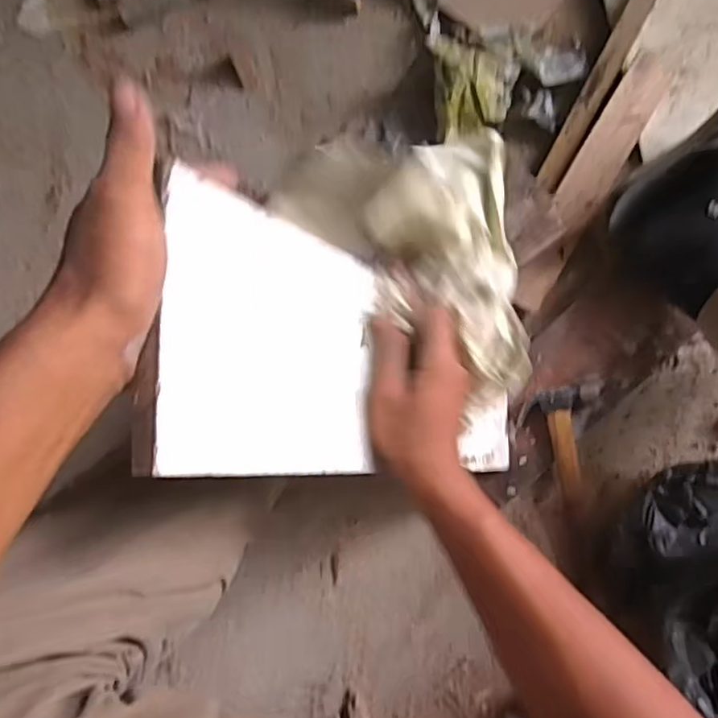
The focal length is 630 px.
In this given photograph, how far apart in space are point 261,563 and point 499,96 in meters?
0.632

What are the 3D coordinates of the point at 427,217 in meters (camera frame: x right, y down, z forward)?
(0.052, -0.100, 0.461)

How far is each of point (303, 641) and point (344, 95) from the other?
69.1 cm

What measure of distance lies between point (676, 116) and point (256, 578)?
752mm

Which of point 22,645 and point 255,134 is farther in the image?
point 255,134

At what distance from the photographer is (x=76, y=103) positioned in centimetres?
94.9

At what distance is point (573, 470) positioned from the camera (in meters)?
0.686

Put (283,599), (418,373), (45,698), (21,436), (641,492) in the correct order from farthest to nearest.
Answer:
(283,599), (641,492), (418,373), (45,698), (21,436)

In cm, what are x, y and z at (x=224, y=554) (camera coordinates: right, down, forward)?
(-9.3, 14.1, 46.0)

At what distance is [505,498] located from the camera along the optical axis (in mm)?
703

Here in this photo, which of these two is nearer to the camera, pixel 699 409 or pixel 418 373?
pixel 418 373

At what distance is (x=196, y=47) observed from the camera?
92.4cm

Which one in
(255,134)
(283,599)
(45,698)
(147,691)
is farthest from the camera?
(255,134)

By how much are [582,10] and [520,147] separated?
18.6 cm

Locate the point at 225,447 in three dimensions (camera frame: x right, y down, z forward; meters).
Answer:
(-0.067, 0.048, 0.340)

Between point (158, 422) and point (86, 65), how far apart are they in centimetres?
83.7

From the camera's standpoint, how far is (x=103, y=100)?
0.947m

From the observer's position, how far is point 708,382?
0.695m

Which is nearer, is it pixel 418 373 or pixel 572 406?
pixel 418 373

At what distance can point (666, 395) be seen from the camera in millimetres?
708

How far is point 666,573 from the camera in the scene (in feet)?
2.074

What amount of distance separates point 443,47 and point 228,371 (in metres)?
0.589

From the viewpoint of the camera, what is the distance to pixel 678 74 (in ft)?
2.476
